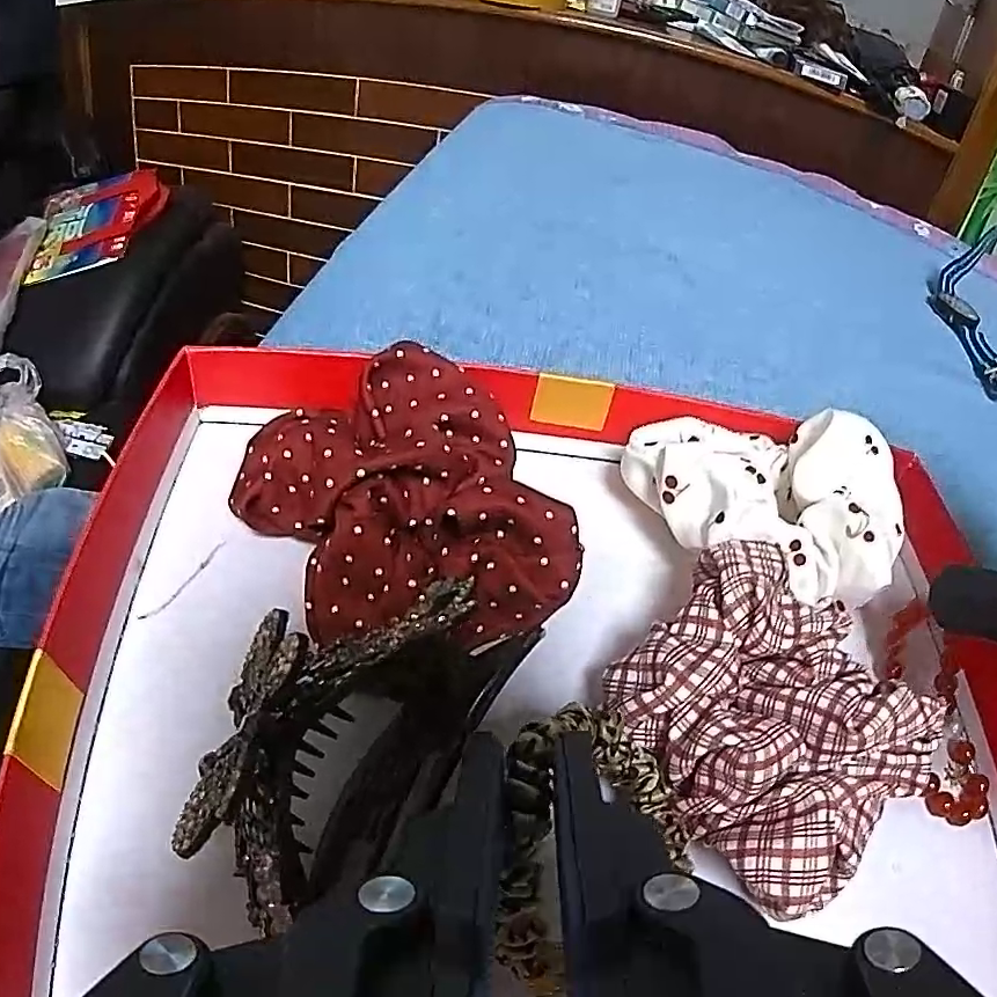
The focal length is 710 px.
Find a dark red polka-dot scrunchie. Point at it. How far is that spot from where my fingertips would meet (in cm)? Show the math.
Where the fingertips would meet: at (528, 755), depth ~ 13.1 cm
Dark red polka-dot scrunchie: at (404, 492), depth ~ 17.2 cm
Ahead = object depth - fingertip depth = 17.2 - 13.1 = 4.1 cm
Right of the fingertips ~ -3.0 cm
Down from the fingertips ~ -5.4 cm
Total distance = sqrt(ahead**2 + right**2 + down**2) = sqrt(4.1**2 + (-3.0)**2 + (-5.4)**2) = 7.4 cm
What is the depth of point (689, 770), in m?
0.144
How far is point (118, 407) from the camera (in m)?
0.700
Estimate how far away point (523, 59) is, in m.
0.631
